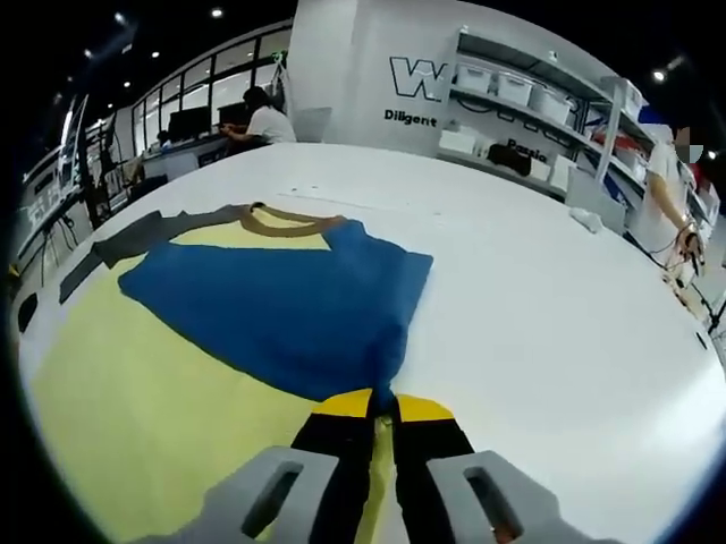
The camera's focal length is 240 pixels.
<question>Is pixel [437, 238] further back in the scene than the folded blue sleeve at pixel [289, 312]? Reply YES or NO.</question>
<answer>YES</answer>
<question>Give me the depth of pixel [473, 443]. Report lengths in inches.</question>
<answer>4.0 inches</answer>
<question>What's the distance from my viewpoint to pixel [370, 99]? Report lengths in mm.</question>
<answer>1879 millimetres</answer>
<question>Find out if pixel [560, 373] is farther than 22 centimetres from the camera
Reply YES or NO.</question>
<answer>NO</answer>
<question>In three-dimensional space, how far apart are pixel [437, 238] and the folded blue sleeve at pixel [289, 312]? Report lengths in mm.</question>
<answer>191 millimetres</answer>
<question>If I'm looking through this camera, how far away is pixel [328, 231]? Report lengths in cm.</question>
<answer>23.9 centimetres</answer>
